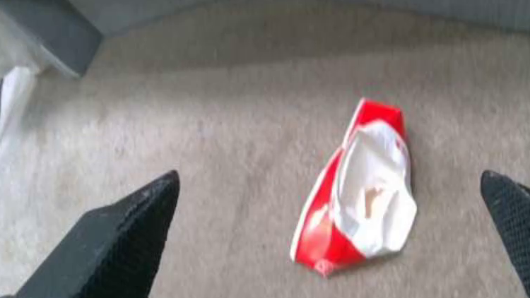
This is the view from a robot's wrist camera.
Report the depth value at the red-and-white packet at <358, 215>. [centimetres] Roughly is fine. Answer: 35 cm or so.
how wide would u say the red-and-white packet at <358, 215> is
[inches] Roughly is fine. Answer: I'd put it at 4 in.
